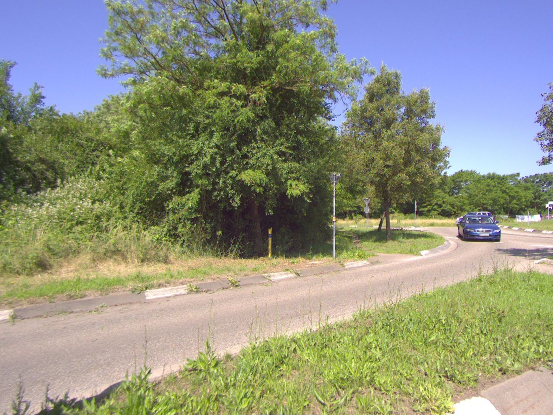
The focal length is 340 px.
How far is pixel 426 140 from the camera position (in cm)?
1619

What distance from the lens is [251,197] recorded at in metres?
13.2

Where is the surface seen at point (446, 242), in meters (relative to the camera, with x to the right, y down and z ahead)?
(8.63, 1.72, 17.25)

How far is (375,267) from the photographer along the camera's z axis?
31.9 ft

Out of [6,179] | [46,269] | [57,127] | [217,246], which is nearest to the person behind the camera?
[46,269]

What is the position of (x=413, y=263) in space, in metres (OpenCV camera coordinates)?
(4.19, 1.65, 10.43)

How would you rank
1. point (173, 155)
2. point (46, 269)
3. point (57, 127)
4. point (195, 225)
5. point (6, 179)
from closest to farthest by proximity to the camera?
1. point (46, 269)
2. point (173, 155)
3. point (195, 225)
4. point (6, 179)
5. point (57, 127)

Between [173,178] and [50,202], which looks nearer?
[173,178]

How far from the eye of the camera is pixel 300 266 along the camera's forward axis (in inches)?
372

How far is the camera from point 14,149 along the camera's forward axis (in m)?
13.8

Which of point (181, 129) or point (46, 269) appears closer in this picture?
point (46, 269)

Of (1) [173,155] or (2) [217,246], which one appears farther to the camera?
(2) [217,246]

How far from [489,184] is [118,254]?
182 ft

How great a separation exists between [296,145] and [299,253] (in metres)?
3.73

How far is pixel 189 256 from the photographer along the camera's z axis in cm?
1070

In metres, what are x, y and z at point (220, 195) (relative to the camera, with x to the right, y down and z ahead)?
(-1.78, -0.36, 10.75)

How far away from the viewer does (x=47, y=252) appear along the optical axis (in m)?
8.66

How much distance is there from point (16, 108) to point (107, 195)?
7.76 m

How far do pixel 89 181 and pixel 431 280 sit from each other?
1309 cm

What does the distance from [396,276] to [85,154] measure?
54.8 ft

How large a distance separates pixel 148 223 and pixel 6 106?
11.0 metres

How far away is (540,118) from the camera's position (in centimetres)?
1129

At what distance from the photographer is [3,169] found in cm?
1409
